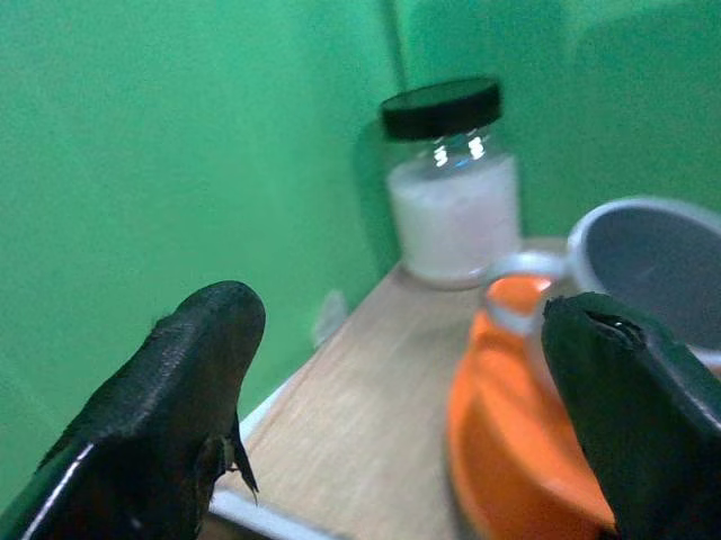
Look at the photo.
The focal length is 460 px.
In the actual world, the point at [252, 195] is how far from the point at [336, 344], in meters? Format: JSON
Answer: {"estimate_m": 0.13}
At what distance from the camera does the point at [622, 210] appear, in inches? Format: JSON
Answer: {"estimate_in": 8}
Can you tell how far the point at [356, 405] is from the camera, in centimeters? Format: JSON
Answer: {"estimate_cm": 30}
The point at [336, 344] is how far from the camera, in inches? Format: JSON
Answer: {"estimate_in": 14}
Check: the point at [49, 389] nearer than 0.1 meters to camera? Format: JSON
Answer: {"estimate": false}
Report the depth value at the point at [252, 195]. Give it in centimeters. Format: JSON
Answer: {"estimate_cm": 31}
